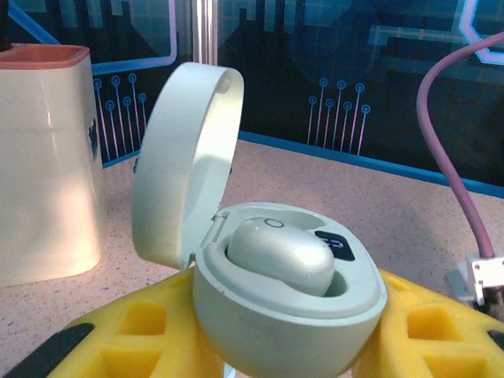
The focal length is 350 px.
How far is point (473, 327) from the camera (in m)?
0.06
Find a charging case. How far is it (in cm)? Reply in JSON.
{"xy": [288, 307], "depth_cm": 5.4}
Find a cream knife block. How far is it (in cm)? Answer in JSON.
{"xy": [44, 174], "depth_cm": 28.6}
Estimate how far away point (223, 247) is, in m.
0.07
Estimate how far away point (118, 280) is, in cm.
33.2
